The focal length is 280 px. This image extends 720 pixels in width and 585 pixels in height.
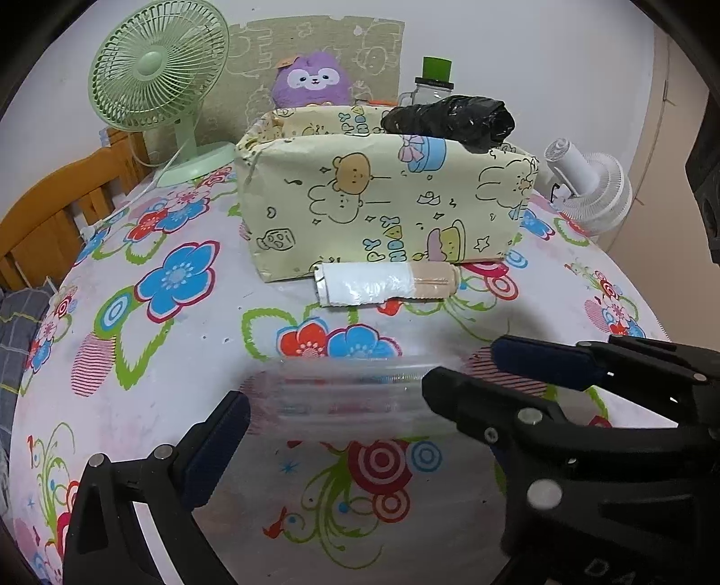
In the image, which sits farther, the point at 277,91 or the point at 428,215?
the point at 277,91

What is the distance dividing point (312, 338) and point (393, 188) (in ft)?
0.32

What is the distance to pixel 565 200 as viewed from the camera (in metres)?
0.56

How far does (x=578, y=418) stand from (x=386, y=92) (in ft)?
2.09

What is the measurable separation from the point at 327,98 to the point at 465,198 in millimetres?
367

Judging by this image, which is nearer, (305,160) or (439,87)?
(305,160)

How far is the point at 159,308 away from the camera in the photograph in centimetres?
16.8

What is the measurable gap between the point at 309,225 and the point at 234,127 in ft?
1.63

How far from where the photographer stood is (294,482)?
107 mm

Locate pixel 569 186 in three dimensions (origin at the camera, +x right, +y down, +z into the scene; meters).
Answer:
(0.553, -0.343, 0.527)

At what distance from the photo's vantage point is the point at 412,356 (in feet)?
0.51

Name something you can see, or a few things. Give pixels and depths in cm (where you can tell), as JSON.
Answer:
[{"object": "clear plastic pack", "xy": [347, 398]}, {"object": "desk", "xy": [180, 378], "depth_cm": 13.5}]

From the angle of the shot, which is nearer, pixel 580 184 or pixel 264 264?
pixel 264 264

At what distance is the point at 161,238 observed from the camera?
9.00 inches

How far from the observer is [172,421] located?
0.386 ft

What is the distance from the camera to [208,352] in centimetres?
14.9

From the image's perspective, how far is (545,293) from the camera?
196 millimetres

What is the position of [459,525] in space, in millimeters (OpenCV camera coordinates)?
(44, 97, 94)
